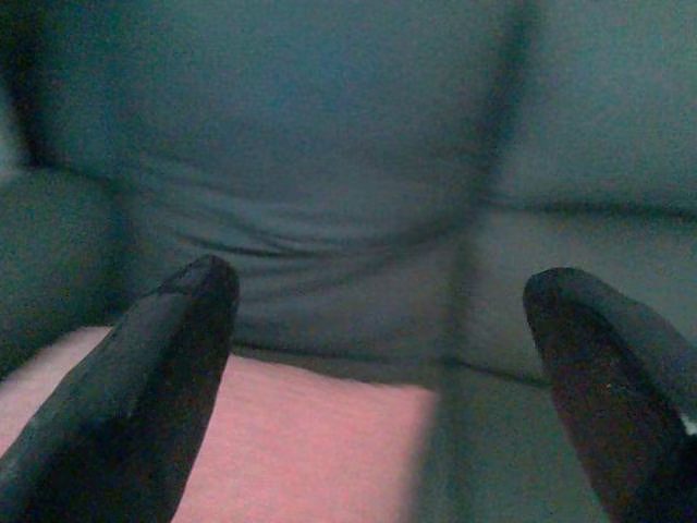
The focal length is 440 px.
Depth comparison of the pillow @ <273, 447> and the spot at pixel <332, 65>: the farther is the spot at pixel <332, 65>.
The spot at pixel <575, 442> sits 7.8 cm from the camera.
The spot at pixel <368, 25> is at a depth of 45.9 cm.
Between the spot at pixel <158, 408> and the spot at pixel <392, 399>, the lens is nearest to the spot at pixel <158, 408>.
The vector from the pillow @ <273, 447> to the spot at pixel <392, 399> has a length of 12.5 cm.
The z-distance from the camera to the spot at pixel <594, 486> is 7.3 cm.
The spot at pixel <156, 294> has a depth from the camera of 7.7 cm.
Going straight from the spot at pixel <575, 442> to the spot at pixel <368, 25> covers 46.8 cm.
